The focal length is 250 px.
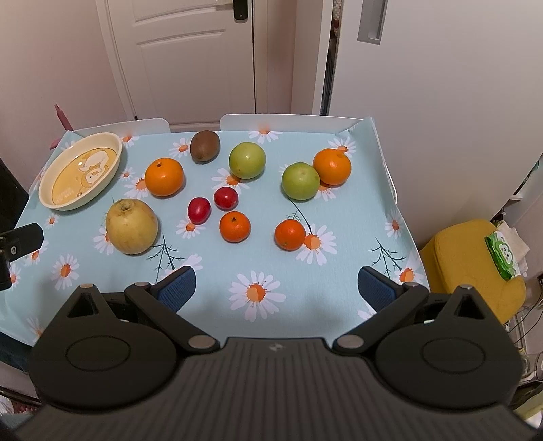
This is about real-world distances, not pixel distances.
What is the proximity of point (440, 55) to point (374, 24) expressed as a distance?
0.528ft

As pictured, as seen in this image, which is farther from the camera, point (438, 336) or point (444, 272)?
point (444, 272)

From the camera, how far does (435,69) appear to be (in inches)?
15.26

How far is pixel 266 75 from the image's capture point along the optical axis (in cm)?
117.6

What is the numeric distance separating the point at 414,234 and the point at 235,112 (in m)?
1.123

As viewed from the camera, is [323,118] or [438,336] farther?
[323,118]

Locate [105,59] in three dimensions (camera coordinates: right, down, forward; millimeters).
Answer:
(-929, -845, 962)

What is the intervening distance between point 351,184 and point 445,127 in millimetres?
362

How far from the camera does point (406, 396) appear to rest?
3.6 centimetres

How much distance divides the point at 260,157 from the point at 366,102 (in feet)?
0.948

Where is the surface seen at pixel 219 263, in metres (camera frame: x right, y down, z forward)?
(-0.068, 0.062, 0.304)

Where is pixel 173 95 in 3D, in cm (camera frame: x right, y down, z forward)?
(-57.7, -67.1, 125.2)

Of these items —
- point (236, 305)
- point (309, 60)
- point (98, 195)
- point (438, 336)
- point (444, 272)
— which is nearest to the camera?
point (438, 336)

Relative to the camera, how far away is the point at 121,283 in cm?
27.7

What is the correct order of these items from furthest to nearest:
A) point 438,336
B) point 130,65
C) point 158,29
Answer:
1. point 130,65
2. point 158,29
3. point 438,336

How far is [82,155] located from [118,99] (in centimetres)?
108.6

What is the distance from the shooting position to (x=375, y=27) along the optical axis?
34.4 cm

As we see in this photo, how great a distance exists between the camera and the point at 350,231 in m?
0.335

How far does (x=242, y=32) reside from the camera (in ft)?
3.200

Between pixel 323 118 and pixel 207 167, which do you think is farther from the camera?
pixel 323 118

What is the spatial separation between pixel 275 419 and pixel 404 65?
55.6 centimetres

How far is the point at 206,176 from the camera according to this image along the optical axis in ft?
1.290

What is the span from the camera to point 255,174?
1.220 ft
